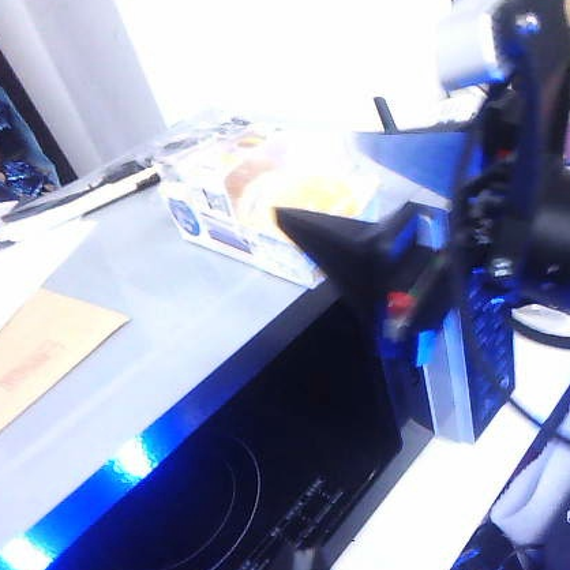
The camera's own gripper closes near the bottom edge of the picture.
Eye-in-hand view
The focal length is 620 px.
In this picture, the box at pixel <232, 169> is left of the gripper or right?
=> left
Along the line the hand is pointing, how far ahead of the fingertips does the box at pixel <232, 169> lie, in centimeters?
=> about 26.5 cm
